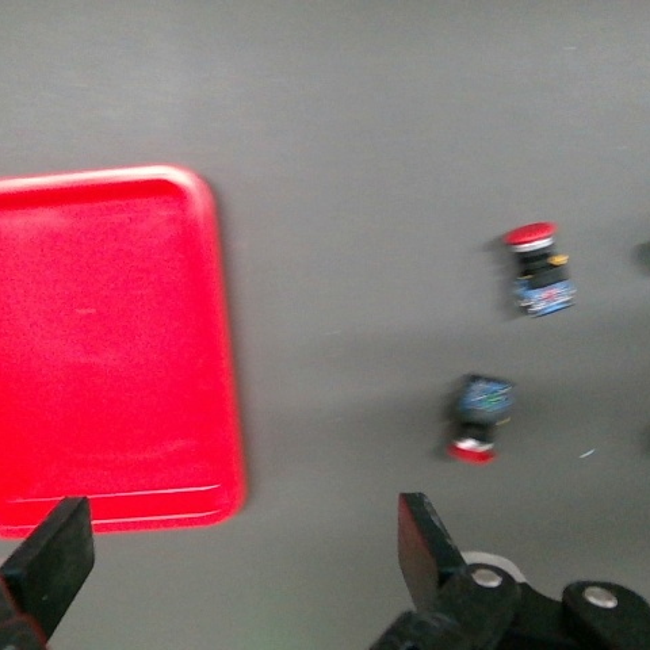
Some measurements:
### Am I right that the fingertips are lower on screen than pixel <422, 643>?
No.

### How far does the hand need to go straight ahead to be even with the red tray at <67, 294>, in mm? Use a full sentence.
The fingertips would draw level with the red tray at <67, 294> after a forward move of 318 millimeters.

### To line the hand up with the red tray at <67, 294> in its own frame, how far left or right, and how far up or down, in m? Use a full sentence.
Aligning the claw with the red tray at <67, 294> in the tool frame takes 0.184 meters to the left and 0.068 meters up.

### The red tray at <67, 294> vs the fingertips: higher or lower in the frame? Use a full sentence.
In the frame, the red tray at <67, 294> appears higher than the fingertips.

